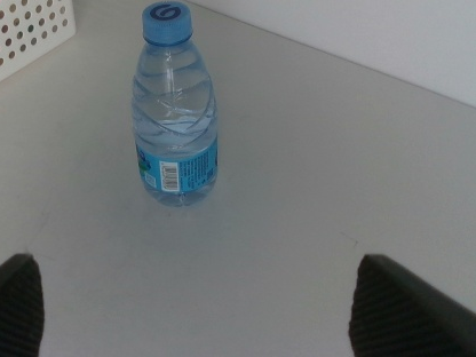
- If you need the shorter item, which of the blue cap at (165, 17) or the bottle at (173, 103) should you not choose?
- The bottle
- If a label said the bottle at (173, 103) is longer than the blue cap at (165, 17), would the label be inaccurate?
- No
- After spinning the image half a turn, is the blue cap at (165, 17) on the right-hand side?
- Yes
